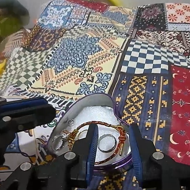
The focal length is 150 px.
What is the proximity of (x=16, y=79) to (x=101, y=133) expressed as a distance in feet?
0.79

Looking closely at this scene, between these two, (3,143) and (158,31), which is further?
(158,31)

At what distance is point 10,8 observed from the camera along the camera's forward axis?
1229mm

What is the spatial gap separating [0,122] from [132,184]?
137mm

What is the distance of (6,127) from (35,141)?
124mm

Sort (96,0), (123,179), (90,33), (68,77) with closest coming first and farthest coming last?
1. (123,179)
2. (68,77)
3. (90,33)
4. (96,0)

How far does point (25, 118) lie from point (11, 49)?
40.52 inches

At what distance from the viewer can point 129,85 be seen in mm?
222

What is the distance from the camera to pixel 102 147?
0.504ft

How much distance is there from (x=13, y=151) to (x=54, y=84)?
14.2cm

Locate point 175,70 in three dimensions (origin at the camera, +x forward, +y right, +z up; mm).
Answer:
(225, 141, 43)

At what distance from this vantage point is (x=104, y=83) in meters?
0.24

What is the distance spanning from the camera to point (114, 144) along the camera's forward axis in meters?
0.15

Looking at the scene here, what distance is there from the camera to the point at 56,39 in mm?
461

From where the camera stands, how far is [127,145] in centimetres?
14.0

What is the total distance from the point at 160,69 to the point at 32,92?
24.5 cm

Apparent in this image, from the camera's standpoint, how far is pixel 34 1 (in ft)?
4.21

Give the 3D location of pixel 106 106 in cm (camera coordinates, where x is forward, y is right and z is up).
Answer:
(18.7, 1.5, -1.5)

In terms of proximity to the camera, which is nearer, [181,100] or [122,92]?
[181,100]

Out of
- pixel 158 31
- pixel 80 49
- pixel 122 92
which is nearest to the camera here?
pixel 122 92

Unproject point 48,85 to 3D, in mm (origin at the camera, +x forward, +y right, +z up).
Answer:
(271, -89, 18)

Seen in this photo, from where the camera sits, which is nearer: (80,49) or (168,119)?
(168,119)

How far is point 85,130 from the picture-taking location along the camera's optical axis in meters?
0.17
